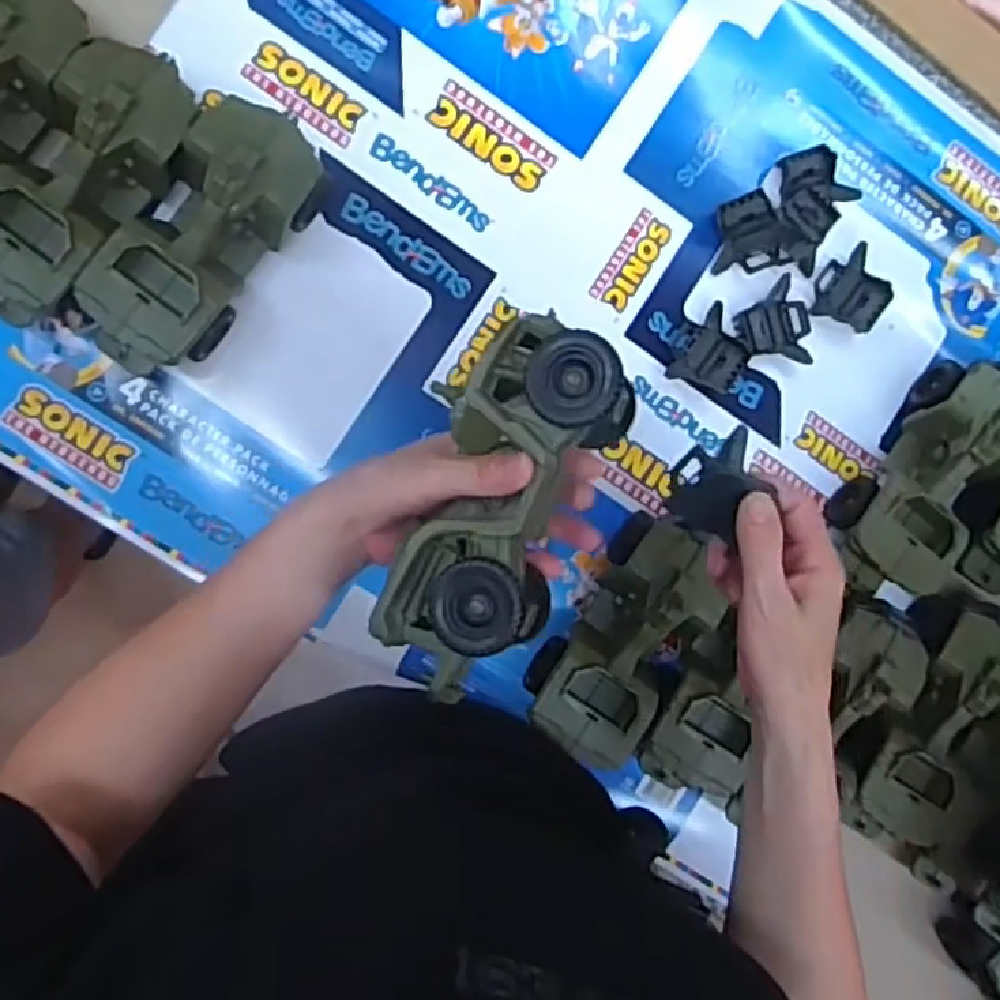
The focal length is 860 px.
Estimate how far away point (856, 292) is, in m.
0.663
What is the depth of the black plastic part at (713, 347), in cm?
65.7
